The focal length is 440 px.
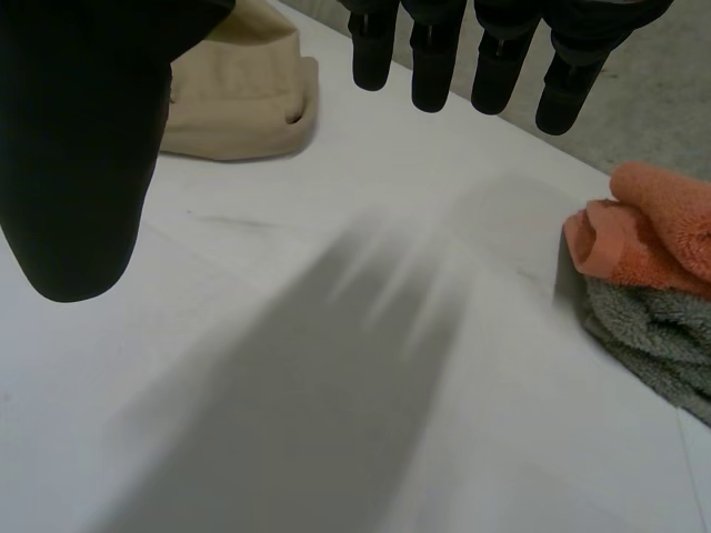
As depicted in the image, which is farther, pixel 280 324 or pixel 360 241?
pixel 360 241

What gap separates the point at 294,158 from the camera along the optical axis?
336 mm

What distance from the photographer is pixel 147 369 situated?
0.576ft

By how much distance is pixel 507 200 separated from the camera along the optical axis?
413mm

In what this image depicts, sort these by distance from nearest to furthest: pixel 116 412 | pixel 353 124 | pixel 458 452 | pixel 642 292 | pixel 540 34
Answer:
pixel 116 412 → pixel 458 452 → pixel 642 292 → pixel 353 124 → pixel 540 34

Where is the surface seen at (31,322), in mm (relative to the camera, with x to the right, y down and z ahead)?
(-128, 24, 173)

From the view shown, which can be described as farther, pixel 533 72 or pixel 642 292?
pixel 533 72

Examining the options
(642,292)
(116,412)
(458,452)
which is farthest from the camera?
(642,292)

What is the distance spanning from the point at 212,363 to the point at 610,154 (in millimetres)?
630

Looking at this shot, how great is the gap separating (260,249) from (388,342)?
0.088 meters

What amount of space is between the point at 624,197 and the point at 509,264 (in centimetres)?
11.4

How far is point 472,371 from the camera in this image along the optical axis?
0.772ft

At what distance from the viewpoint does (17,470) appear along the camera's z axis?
0.451 ft

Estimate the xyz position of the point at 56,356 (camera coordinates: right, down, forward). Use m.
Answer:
(-0.114, 0.036, 0.167)

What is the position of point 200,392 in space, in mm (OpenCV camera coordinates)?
(-61, 52, 176)

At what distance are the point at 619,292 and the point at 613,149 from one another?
436 millimetres

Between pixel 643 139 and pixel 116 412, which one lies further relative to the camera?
pixel 643 139

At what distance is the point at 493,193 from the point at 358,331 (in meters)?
0.248

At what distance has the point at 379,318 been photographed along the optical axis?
241 millimetres

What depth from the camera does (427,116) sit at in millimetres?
519

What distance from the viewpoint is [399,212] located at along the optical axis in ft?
1.076

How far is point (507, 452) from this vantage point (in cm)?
20.5
